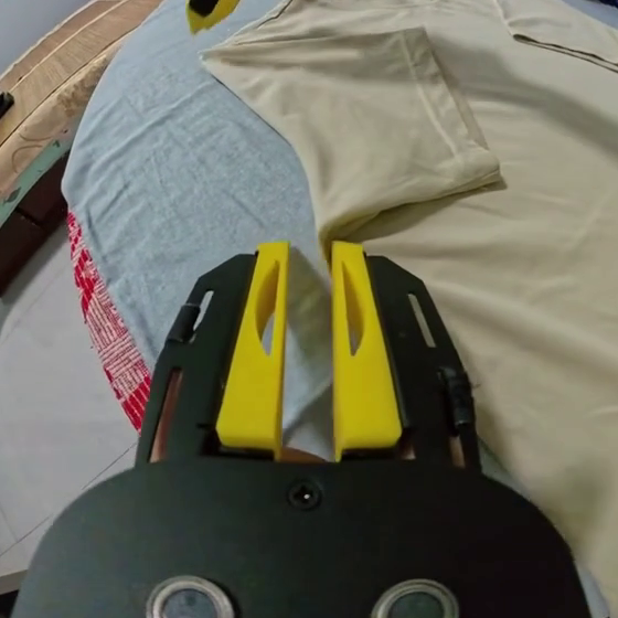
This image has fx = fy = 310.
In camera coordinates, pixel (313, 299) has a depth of 0.191 m.
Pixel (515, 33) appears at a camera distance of 0.227 m.
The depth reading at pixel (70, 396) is 1.182 m.
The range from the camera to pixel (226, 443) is 0.066 m.
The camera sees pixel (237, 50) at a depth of 0.260 m.
